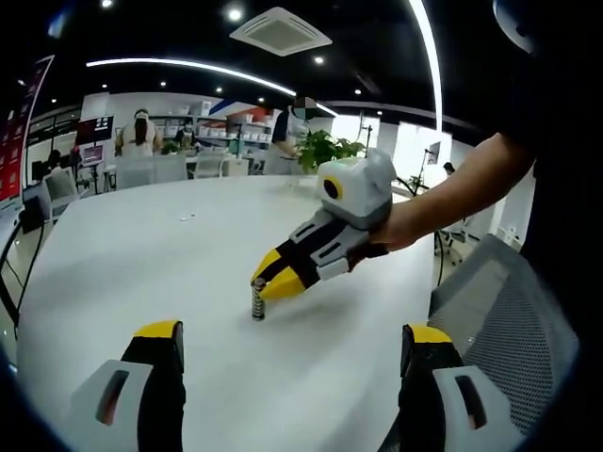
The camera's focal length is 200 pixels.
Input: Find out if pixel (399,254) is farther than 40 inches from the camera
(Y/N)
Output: N
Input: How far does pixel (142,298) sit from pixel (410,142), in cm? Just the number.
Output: 575.8
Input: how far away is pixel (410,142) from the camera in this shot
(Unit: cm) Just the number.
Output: 428.1
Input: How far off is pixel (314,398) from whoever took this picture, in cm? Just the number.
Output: 13.6
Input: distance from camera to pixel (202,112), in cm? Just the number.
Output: 392.8
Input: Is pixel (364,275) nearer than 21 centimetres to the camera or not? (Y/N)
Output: N
